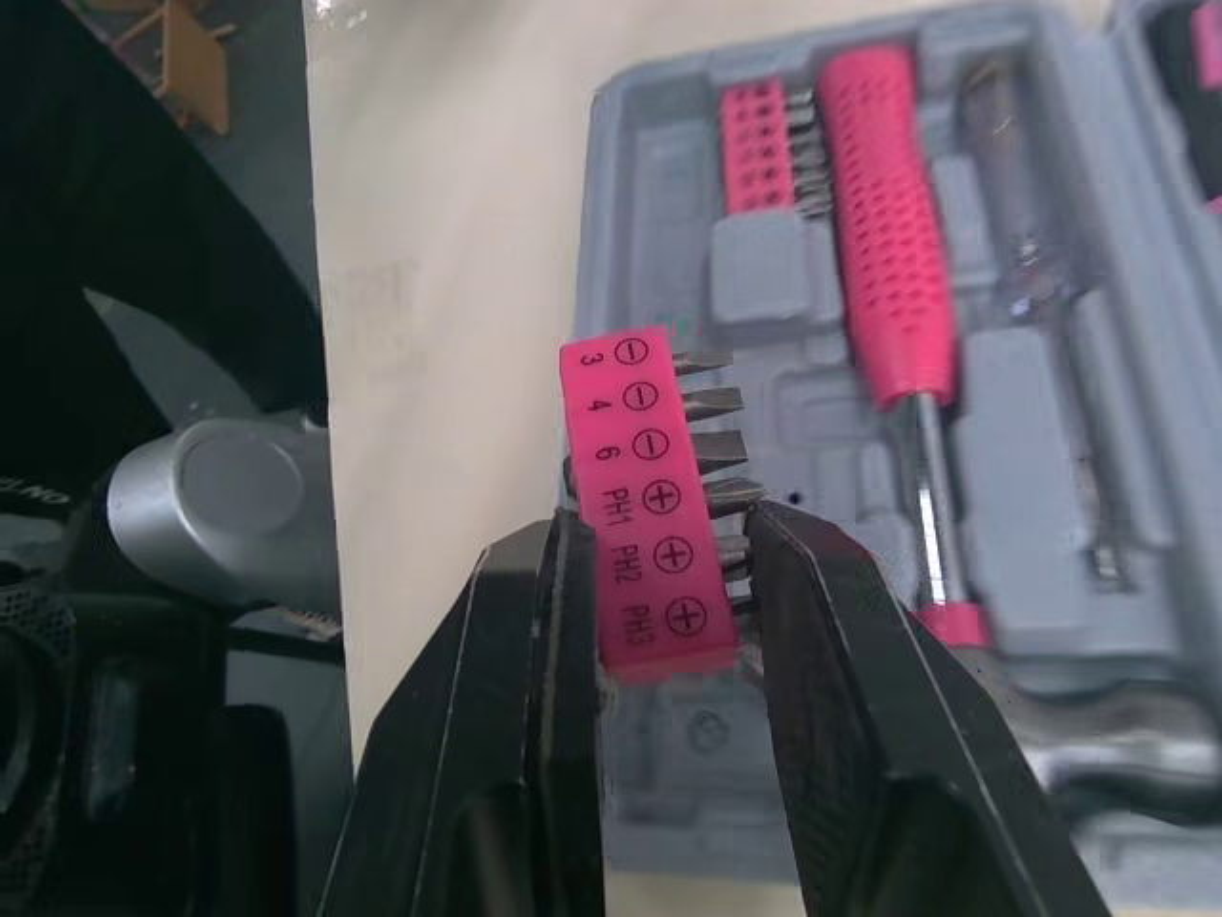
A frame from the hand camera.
Please estimate the real-world length of the pink bit holder at pixel column 650, row 509, taking its longest visible dimension. Give it in inches. Roughly is fine. Format: JSON Answer: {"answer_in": 2}
